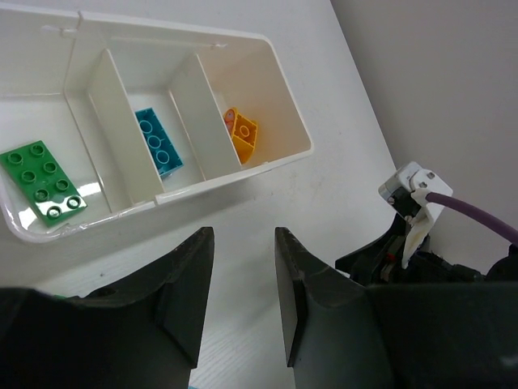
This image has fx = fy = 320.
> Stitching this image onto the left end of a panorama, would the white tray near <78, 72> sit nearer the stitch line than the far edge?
no
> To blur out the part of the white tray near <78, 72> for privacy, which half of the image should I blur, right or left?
left
